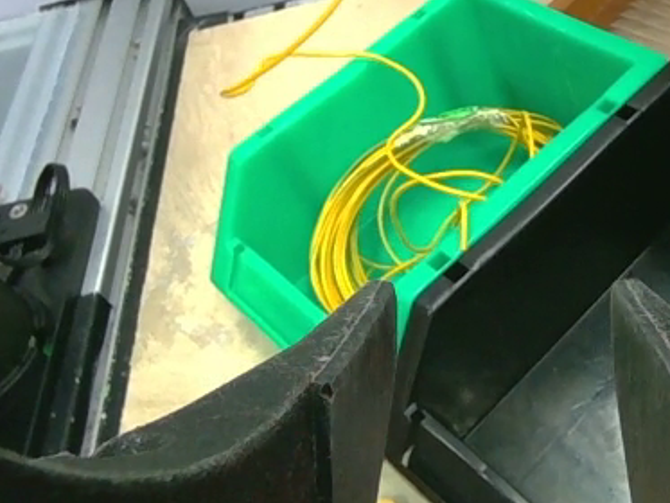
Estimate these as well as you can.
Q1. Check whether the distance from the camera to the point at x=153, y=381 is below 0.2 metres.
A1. no

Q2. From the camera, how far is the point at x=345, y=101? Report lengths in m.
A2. approx. 0.349 metres

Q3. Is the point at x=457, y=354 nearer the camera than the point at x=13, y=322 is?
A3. yes

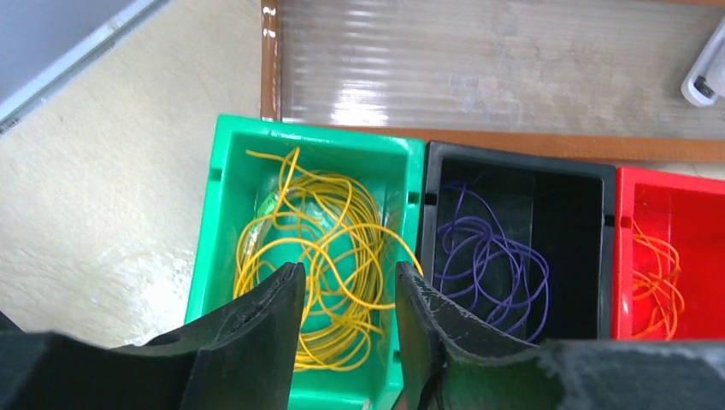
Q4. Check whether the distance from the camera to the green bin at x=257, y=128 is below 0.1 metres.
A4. no

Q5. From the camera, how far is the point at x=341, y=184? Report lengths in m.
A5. approx. 0.273 metres

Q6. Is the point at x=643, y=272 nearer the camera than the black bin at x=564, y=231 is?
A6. no

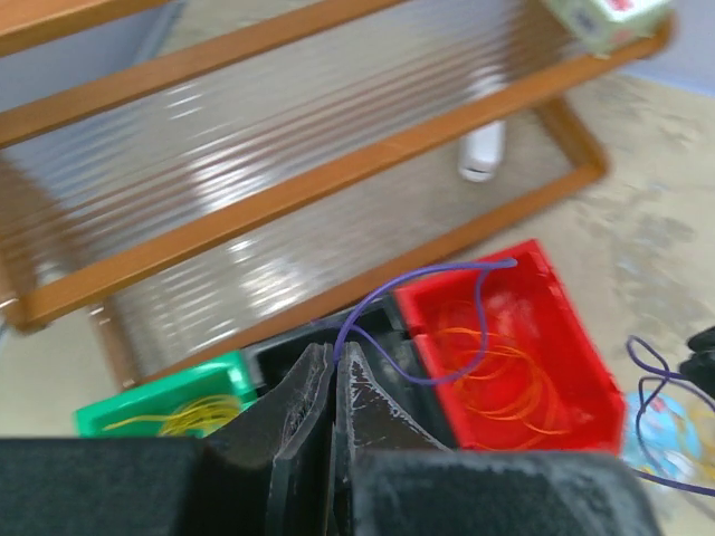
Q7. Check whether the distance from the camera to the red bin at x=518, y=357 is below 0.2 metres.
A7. no

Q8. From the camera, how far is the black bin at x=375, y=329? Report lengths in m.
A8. approx. 0.365 metres

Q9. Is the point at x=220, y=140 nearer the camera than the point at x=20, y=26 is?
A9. no

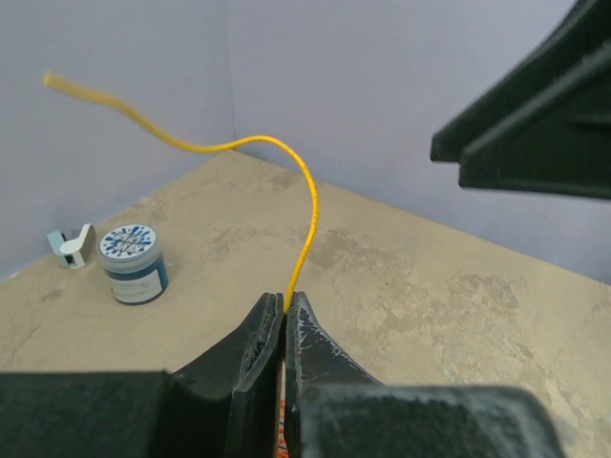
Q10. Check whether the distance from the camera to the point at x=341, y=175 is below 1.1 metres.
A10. yes

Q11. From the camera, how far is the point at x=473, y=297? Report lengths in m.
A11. approx. 0.500 metres

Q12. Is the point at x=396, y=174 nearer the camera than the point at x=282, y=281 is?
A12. no

